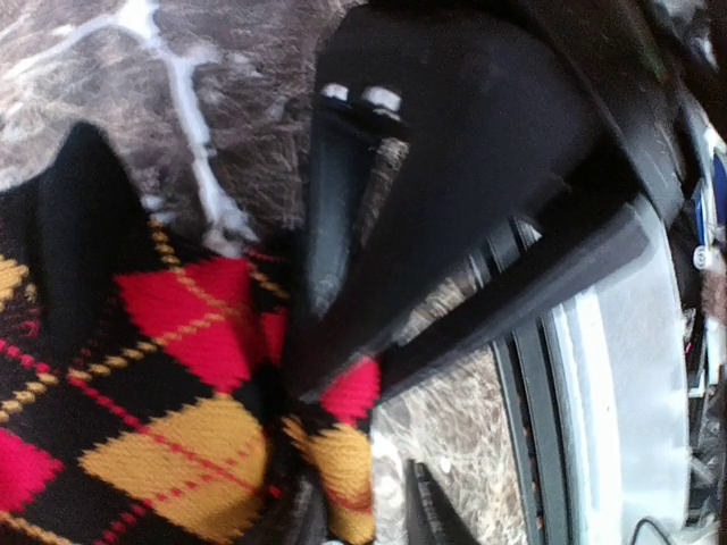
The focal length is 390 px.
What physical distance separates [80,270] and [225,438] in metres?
0.048

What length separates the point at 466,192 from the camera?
0.056 m

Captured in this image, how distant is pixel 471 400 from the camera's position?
0.141m

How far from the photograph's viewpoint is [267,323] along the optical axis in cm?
9.5

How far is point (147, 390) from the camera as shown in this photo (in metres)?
0.070

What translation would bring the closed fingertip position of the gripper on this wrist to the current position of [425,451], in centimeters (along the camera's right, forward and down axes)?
(2.2, 3.1, 0.7)

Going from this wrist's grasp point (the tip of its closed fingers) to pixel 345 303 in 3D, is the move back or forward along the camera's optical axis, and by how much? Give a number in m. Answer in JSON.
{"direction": "back", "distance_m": 0.018}

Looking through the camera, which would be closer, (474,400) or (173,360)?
(173,360)

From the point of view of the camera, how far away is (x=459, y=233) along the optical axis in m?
0.058

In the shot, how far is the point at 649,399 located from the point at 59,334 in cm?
42.6

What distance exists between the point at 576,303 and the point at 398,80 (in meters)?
0.192

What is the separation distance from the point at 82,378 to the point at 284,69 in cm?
11.1

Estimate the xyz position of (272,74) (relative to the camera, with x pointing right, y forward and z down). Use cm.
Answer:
(-2.7, 11.6, -6.6)

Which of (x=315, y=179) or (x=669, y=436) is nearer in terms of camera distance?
(x=315, y=179)

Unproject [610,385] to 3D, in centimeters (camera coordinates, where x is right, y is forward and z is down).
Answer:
(17.7, 22.2, 7.7)

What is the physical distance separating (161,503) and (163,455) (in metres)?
0.011

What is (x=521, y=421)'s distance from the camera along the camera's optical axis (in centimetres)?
15.8

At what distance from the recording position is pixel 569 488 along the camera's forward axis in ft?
0.590

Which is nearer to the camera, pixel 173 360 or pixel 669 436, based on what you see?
pixel 173 360

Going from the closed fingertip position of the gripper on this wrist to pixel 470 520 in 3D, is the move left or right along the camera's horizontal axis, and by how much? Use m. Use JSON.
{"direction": "right", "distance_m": 0.020}

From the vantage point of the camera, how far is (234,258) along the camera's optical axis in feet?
0.320

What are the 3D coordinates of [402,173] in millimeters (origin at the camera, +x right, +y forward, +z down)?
(8, 61, -16)

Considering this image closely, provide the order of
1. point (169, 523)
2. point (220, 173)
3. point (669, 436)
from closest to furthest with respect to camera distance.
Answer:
point (169, 523) → point (220, 173) → point (669, 436)

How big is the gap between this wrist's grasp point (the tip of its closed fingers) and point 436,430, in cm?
4.4

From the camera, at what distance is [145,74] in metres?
0.091

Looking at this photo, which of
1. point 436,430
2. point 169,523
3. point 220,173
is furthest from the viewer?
point 436,430

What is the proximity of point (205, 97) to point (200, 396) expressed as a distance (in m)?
0.083
